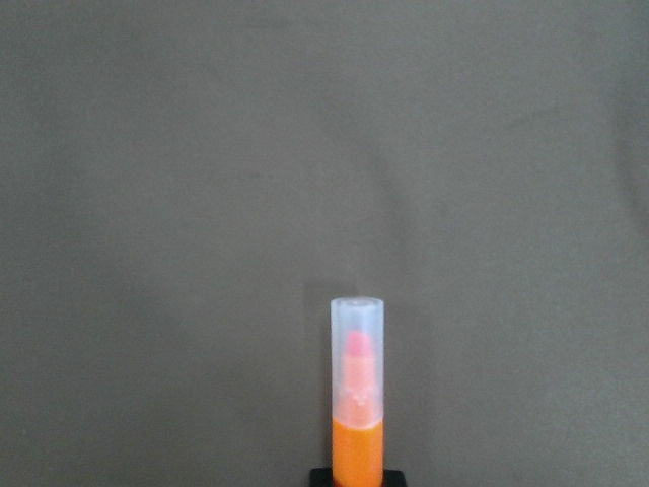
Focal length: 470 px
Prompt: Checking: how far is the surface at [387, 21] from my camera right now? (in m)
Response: 0.142 meters.

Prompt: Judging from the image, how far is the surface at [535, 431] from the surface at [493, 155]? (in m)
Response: Somewhere around 0.091 meters.

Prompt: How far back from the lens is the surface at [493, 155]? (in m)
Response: Depth: 0.147 meters.

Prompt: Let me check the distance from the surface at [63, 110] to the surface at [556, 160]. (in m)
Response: Looks like 0.152 meters.

